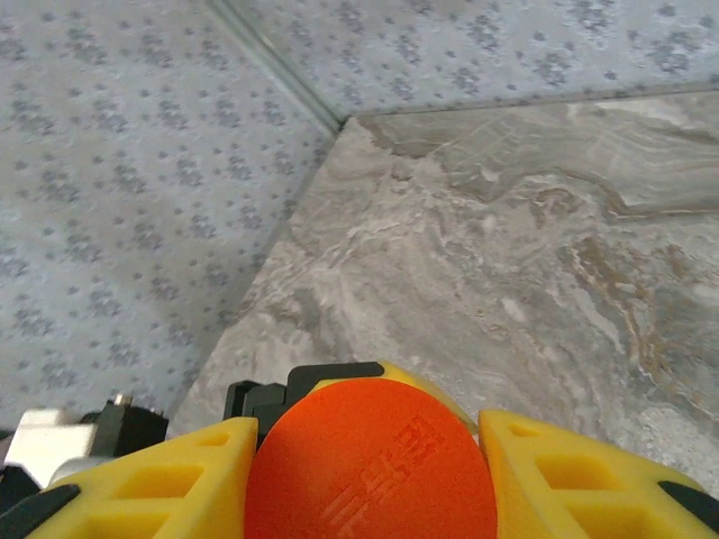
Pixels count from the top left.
Q1. Which is farther from the spot the photo was taken from, pixel (272, 111) or the orange cap at (371, 472)?
A1. pixel (272, 111)

Q2. Which is farther from the spot the photo was taken from, pixel (111, 18) or pixel (566, 202)?
A2. pixel (111, 18)

Q3. Which is farther from the spot the photo was taken from, pixel (291, 203) or pixel (233, 57)?
A3. pixel (291, 203)

Q4. Which is farther from the spot the photo was taken from, pixel (89, 439) or pixel (179, 407)?
A4. pixel (179, 407)

